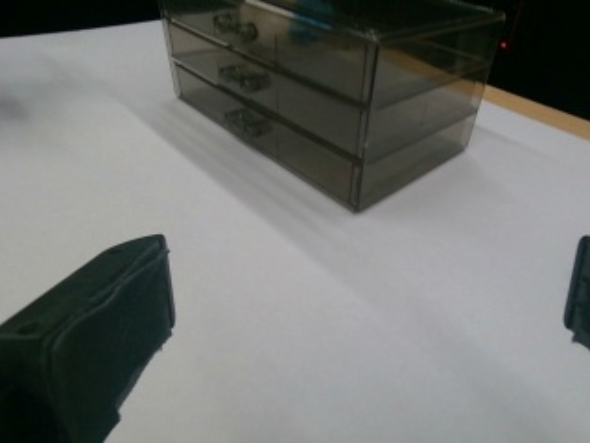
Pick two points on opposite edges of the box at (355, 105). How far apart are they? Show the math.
Real size ≈ 24.7 cm
Opposite edges: (188, 105), (480, 105)
Size in pixels = 480 - 188 = 292 px
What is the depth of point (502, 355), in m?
0.180
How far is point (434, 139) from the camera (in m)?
0.279
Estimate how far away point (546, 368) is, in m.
0.177
